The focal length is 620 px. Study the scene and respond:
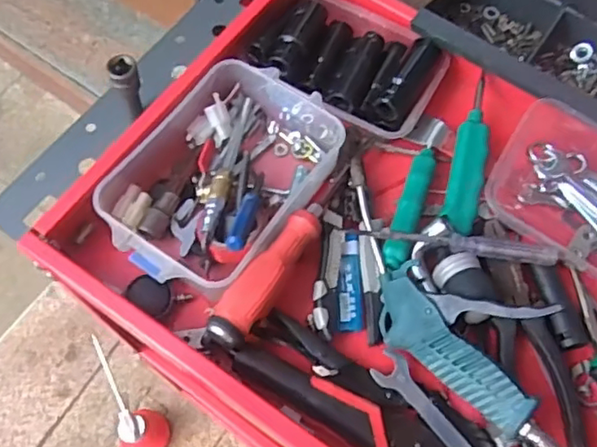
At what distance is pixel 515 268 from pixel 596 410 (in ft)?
0.375

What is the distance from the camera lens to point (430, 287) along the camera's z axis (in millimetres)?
476

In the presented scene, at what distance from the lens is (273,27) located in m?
0.533

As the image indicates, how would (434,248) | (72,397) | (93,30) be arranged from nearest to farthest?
(434,248), (72,397), (93,30)

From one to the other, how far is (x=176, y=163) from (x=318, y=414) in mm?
231

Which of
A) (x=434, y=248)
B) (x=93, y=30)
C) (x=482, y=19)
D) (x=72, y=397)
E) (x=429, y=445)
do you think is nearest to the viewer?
(x=429, y=445)

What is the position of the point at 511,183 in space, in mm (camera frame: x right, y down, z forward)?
(181, -34, 527)

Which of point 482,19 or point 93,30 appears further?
point 93,30

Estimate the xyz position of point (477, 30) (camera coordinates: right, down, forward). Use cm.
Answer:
(17.1, -18.4, 58.7)

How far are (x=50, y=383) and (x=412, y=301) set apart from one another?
83.0cm

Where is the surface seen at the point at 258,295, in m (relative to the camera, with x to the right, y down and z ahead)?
(-0.027, 0.050, 0.428)

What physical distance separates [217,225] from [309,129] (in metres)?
0.125

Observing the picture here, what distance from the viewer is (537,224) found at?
516 mm

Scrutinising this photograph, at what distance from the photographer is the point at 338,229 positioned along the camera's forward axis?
476mm

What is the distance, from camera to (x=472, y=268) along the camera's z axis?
17.95 inches

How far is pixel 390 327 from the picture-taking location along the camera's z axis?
0.455 meters

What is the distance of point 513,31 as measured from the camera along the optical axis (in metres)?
0.592

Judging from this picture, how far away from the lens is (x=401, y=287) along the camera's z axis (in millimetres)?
452

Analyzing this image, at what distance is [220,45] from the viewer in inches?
19.91

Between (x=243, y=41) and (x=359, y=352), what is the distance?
0.893ft

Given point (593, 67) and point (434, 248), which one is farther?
point (593, 67)

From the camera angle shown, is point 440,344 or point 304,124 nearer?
point 440,344

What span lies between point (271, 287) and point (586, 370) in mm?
241
